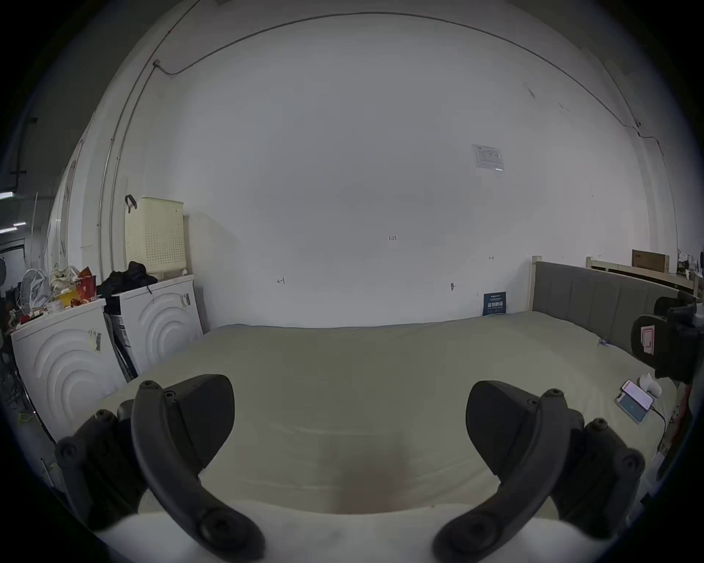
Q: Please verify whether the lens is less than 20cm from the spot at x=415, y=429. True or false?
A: false
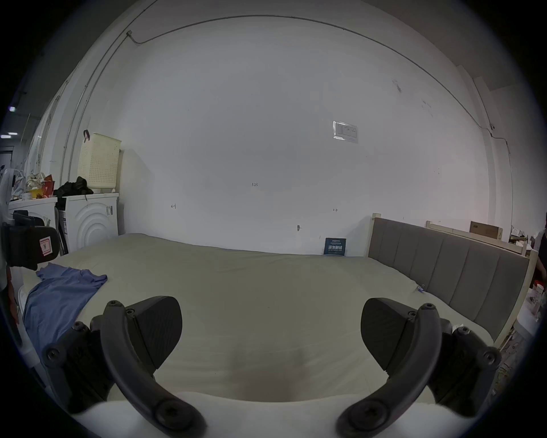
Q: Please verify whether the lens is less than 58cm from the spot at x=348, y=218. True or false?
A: false
